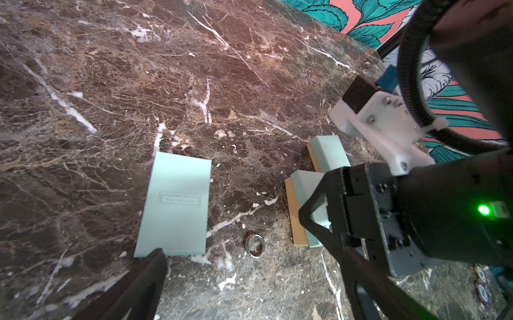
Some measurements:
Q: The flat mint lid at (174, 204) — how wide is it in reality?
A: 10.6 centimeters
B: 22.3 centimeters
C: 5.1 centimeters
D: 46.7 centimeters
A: C
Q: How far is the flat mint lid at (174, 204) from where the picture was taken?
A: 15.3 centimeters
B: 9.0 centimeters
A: A
